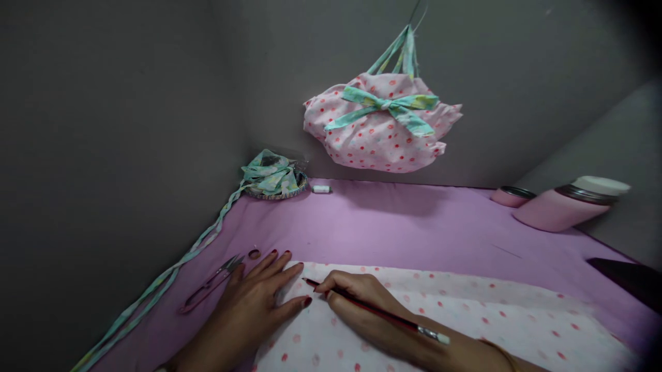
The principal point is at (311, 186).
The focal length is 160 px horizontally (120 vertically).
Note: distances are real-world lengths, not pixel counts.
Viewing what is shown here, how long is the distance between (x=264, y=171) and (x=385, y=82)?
0.334 m

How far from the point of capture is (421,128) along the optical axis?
0.226 meters

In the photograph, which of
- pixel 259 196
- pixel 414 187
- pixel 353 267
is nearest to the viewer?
pixel 353 267

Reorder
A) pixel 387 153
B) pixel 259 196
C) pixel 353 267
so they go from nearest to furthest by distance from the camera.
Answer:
pixel 353 267
pixel 387 153
pixel 259 196

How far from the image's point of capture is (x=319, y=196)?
43.8 cm

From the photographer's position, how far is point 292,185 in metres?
0.436

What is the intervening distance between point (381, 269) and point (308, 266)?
0.114 meters

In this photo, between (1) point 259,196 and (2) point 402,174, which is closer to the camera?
(1) point 259,196

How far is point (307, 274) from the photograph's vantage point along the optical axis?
253mm

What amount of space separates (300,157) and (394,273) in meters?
0.399

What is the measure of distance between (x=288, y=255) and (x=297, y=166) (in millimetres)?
305

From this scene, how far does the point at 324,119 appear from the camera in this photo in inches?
11.81

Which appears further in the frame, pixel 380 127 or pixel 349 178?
pixel 349 178

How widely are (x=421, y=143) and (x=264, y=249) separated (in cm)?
36.4

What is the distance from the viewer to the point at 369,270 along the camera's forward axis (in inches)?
9.81

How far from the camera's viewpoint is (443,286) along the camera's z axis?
0.765 feet

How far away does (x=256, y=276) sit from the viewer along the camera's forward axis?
22.4 cm

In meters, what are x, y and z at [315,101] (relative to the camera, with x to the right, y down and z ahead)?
(0.008, -0.207, 0.295)

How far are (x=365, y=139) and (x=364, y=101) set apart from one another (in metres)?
0.073

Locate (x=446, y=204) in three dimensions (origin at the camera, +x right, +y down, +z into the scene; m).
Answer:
(0.366, 0.064, 0.435)

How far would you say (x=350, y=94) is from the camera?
9.70 inches

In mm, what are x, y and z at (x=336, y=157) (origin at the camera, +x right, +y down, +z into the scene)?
(51, -79, 330)

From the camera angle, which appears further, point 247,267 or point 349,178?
point 349,178
